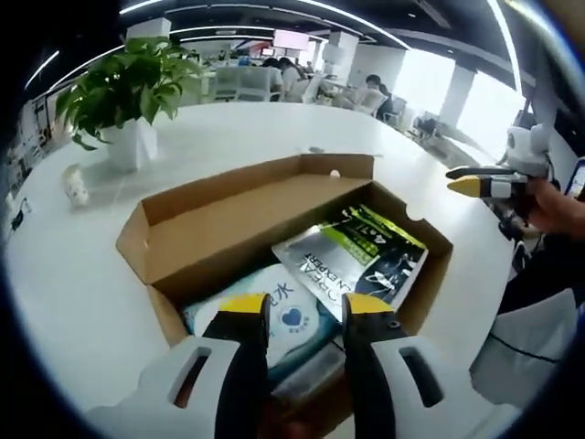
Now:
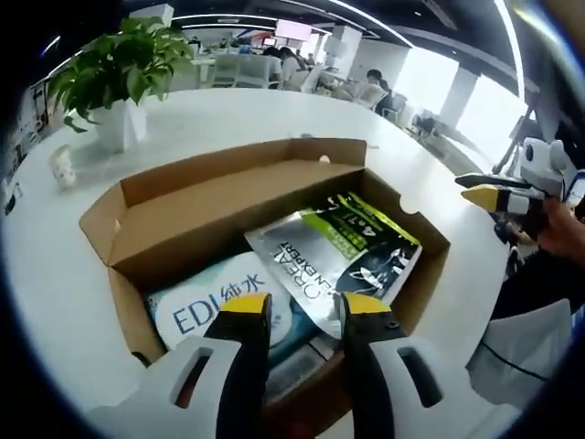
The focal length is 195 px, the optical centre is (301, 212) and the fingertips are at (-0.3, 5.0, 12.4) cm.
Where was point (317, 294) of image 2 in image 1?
[338, 296]
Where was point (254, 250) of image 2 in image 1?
[281, 261]
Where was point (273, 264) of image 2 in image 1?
[299, 273]
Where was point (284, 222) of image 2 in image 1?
[305, 236]
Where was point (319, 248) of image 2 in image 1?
[336, 256]
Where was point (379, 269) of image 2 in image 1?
[391, 272]
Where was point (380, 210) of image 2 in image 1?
[389, 219]
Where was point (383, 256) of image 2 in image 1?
[393, 261]
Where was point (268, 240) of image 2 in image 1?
[292, 252]
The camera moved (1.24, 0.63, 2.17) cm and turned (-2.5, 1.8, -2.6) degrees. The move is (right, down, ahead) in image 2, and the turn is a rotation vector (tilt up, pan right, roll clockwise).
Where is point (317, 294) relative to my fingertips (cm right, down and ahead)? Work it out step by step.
Same point in image 1: (338, 296)
Lens distortion: too large to triangulate
Depth by eye ≈ 13.3 cm
Right of the camera ≈ 1.2 cm
Down from the camera ≈ 6.0 cm
Offset = (right, down, depth) − fingertips = (1.2, 6.0, 13.3) − (-0.3, 5.0, 12.4) = (1.5, 1.0, 0.9) cm
Between the fingers? maybe
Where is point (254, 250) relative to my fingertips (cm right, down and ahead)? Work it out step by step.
Same point in image 1: (281, 261)
Lens distortion: small
With the camera's turn undone = (281, 261) rotated by (2.5, -1.8, 2.6) degrees = (273, 251)
Disparity in x = 273 − 254 = 19 px
Pixels from centre = 273 − 301 = -28 px
Depth = (focal length × move right − pixels from centre × move ahead) / disparity = (195 × 1.24 − (-28) × 2.17) / 19 = (241.8 − (-60.76)) / 19 = 302.56 / 19 = 15.9 cm
Right of the camera = (x − centre x) × depth / focal length = (254 − 301) × 15.9 / 195 = -3.8 cm
Down from the camera = (y − centre y) × depth / focal length = (250 − 212) × 15.9 / 195 = 3.1 cm
Offset = (right, down, depth) − fingertips = (-3.8, 3.1, 15.9) − (-0.3, 5.0, 12.4) = (-3.5, -1.9, 3.5) cm
Between the fingers? no
